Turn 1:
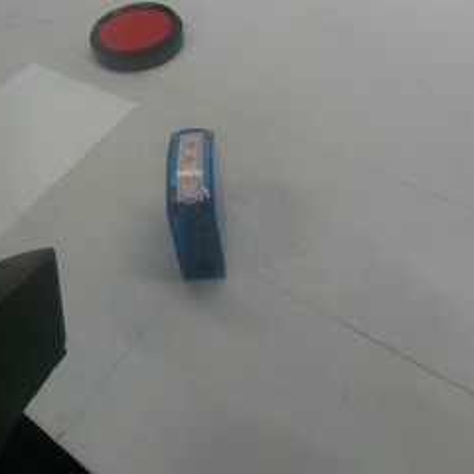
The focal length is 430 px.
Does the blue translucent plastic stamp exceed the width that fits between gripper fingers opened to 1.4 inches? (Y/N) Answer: N.
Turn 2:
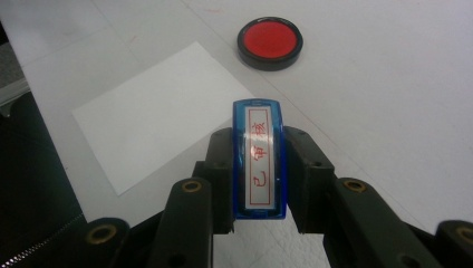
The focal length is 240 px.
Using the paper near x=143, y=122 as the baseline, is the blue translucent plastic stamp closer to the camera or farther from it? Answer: closer
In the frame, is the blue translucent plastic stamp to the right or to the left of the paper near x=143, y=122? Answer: right
